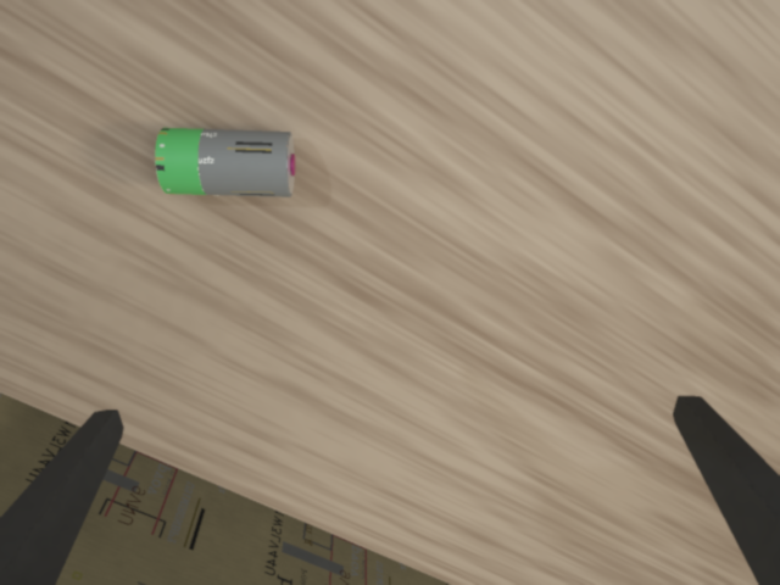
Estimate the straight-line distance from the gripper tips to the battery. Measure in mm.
148 mm
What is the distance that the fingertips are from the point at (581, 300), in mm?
199 mm
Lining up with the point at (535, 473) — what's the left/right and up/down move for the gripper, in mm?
right by 84 mm, down by 187 mm
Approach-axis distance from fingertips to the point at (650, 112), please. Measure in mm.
164 mm
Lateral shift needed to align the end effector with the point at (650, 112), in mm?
right by 108 mm
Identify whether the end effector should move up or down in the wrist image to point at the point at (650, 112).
up
